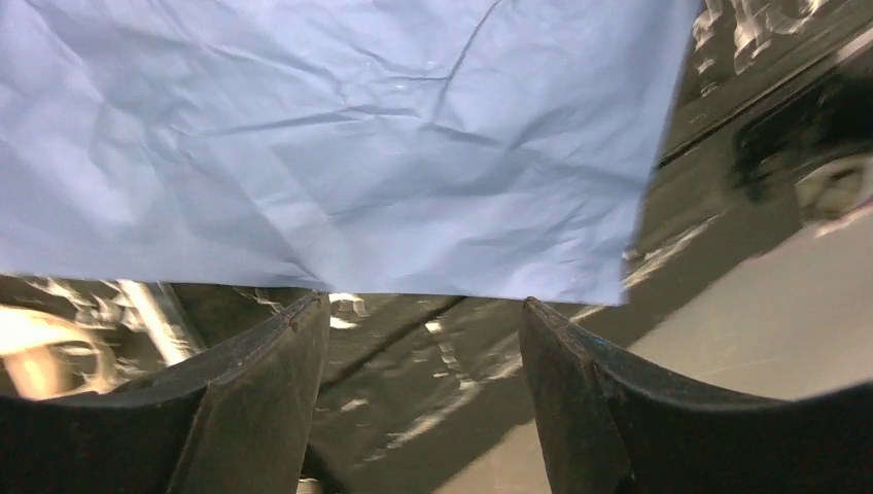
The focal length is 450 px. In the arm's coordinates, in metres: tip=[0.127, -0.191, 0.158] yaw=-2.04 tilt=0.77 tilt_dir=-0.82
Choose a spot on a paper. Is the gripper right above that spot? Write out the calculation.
Paper: at (355, 146)
Spot straight below the gripper: (353, 245)
Error right in the image ≈ 0.003 m
Error up in the image ≈ 0.060 m
Image right, in the arm's axes = (cos(yaw), sin(yaw)) = (cos(-2.04), sin(-2.04)) = (-0.452, -0.892)
Image up, in the arm's axes = (-sin(yaw), cos(yaw)) = (0.892, -0.452)
Move = error right * image right + error up * image up = 0.003 * (-0.452, -0.892) + 0.060 * (0.892, -0.452) = (0.052, -0.030) m
Goal = tip + move = (0.127, -0.191) + (0.052, -0.030) = (0.179, -0.221) m
Distance to move = sqrt(0.052^2 + (-0.030)^2) = 0.060 m
Lined up (within 0.02 m)? 0.060 >= 0.02, so no
